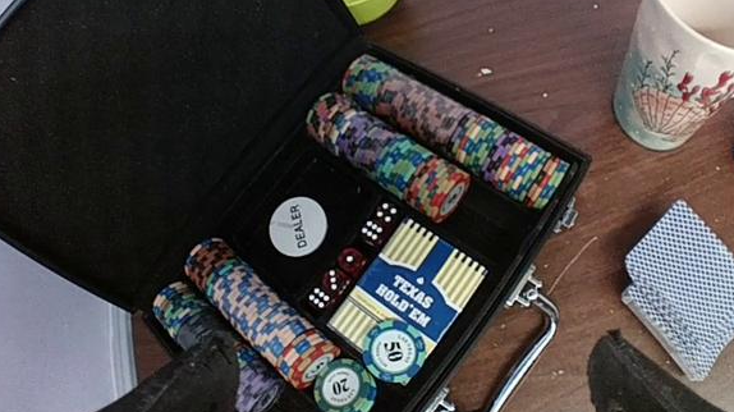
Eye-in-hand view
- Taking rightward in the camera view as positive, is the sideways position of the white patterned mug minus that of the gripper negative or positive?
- positive
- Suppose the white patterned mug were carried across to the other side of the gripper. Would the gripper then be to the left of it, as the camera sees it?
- no
